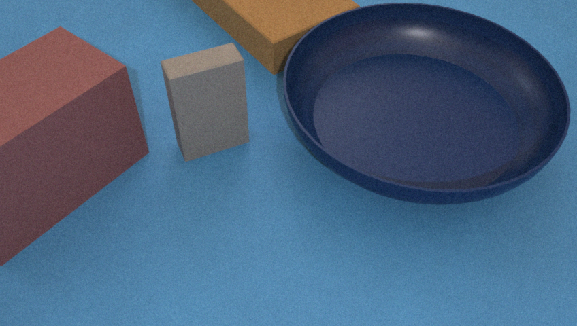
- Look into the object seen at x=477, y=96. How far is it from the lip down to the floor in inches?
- Approx. 0.9 in.
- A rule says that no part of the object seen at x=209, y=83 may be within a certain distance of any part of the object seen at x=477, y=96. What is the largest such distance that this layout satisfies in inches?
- Approx. 0.7 in.
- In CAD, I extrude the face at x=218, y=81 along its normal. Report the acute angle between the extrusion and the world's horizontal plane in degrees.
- Approx. 0°.
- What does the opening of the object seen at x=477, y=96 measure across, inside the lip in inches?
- Approx. 5.0 in.
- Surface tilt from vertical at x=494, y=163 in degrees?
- Approx. 90°.
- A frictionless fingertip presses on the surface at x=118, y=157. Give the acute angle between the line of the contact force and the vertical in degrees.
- Approx. 90°.
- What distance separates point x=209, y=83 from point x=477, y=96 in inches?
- Approx. 5.5 in.
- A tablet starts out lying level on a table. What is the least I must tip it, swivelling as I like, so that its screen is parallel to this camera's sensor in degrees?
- Approx. 41°.
